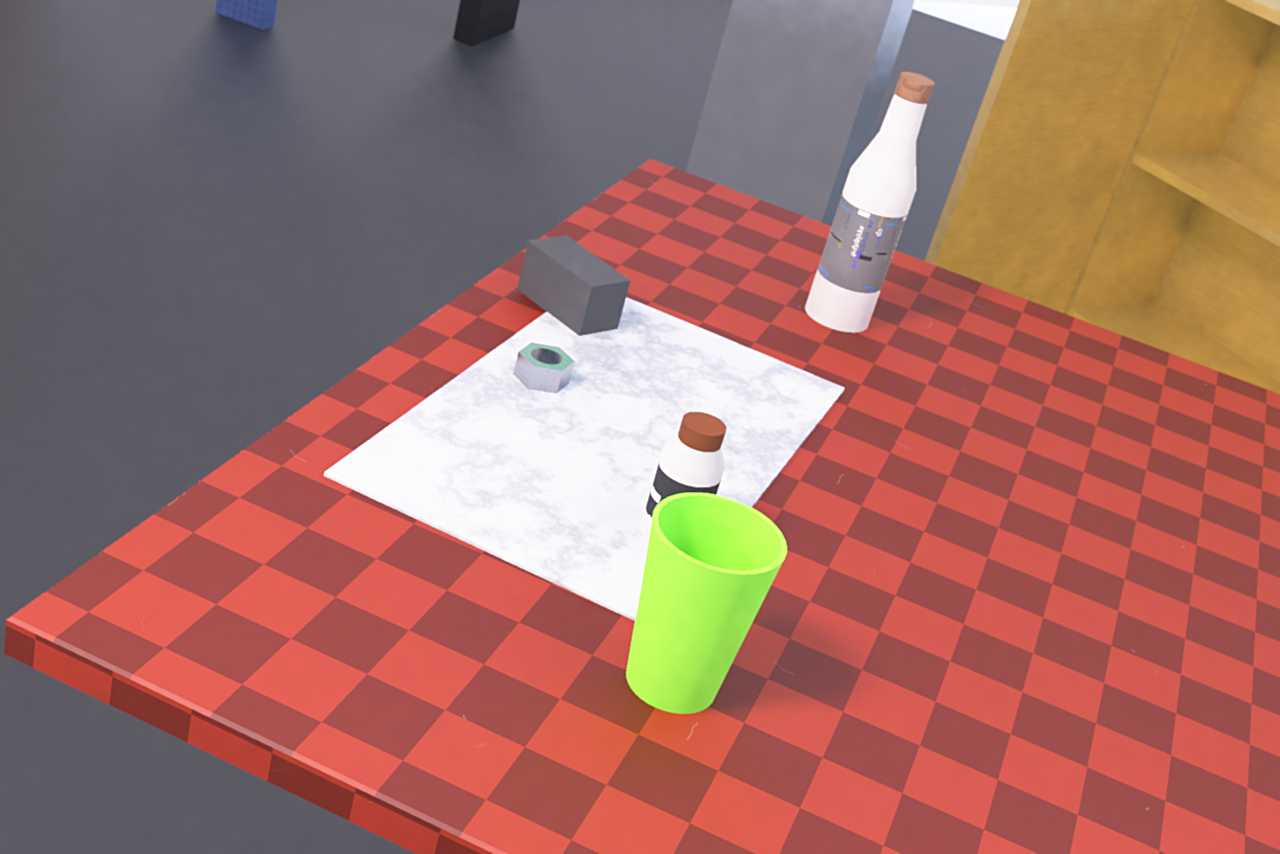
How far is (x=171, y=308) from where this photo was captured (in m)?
2.496

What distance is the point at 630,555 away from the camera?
3.485 feet

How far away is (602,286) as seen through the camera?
130.5cm

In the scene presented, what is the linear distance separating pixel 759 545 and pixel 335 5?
3.346 m

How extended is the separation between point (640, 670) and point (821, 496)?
0.307m

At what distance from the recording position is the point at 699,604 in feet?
2.917

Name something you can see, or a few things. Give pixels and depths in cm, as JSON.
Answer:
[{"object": "bottle", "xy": [871, 215], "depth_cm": 140.7}, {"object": "nut", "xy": [543, 367], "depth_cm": 121.3}]

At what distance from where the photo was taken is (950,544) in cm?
118.1

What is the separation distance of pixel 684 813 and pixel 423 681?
164mm

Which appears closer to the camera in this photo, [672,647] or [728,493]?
[672,647]

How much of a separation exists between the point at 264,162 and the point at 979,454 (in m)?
2.070

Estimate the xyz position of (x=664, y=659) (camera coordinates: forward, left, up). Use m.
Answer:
(0.918, -0.014, -0.132)

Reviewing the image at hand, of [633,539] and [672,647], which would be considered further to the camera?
[633,539]

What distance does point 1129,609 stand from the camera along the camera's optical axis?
3.819 feet

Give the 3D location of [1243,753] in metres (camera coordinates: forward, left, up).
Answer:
(1.044, -0.390, -0.211)

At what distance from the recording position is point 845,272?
1436 millimetres

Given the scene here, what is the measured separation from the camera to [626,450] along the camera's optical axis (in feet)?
3.866

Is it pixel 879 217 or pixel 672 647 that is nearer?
pixel 672 647
